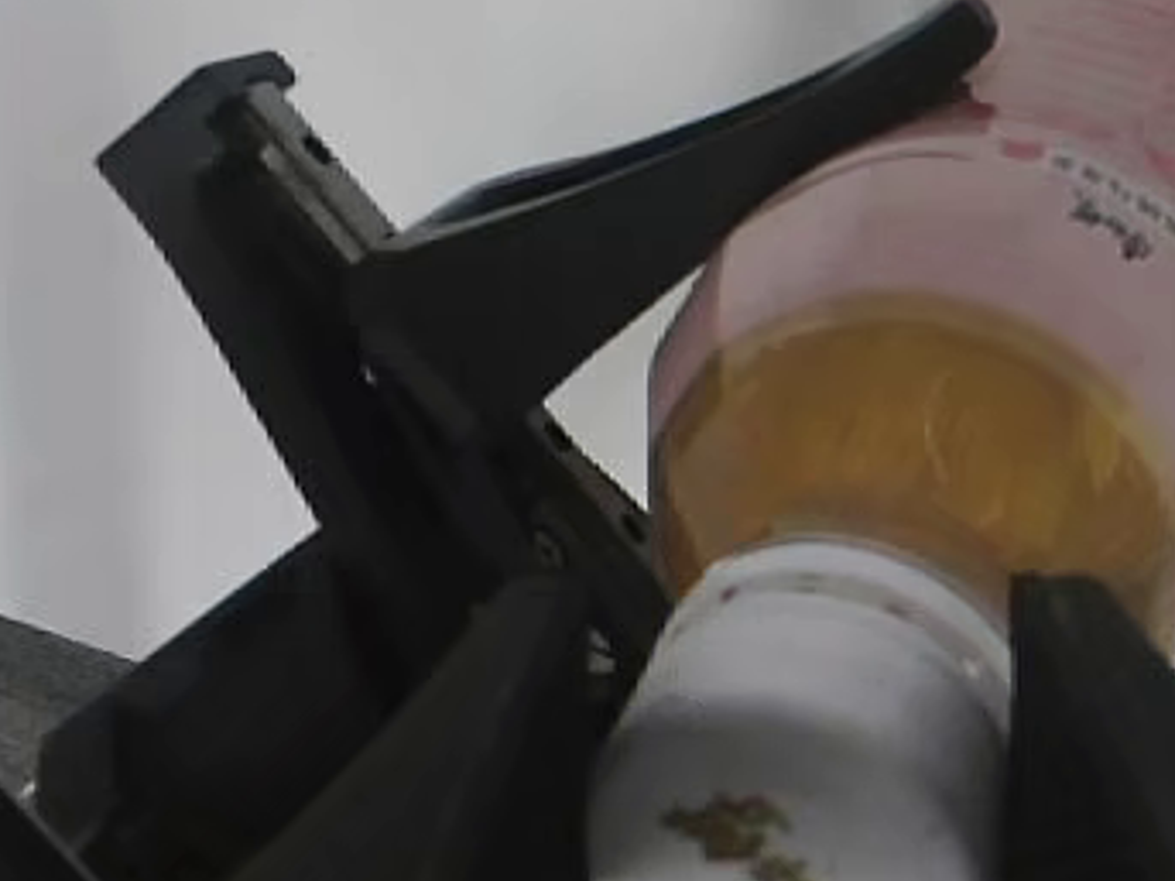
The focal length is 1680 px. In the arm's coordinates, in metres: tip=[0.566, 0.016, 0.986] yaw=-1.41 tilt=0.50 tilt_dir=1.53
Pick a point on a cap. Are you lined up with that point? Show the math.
Cap: at (789, 821)
Spot straight below the gripper: (807, 696)
Gap right in the picture ≈ 0.005 m
Gap up in the picture ≈ -0.002 m
Picture right, in the arm's axes = (cos(yaw), sin(yaw)) = (cos(-1.41), sin(-1.41)) = (0.160, -0.987)
Picture up, in the arm's axes = (-sin(yaw), cos(yaw)) = (0.987, 0.160)
Move = gap right * picture right + gap up * picture up = 0.005 * (0.160, -0.987) + (-0.002) * (0.987, 0.160) = (-0.001, -0.005) m
Target = tip + move = (0.566, 0.016) + (-0.001, -0.005) = (0.565, 0.011) m
Distance to move = sqrt((-0.001)^2 + (-0.005)^2) = 0.005 m
Lined up (within 0.02 m)? 0.005 < 0.02, so yes
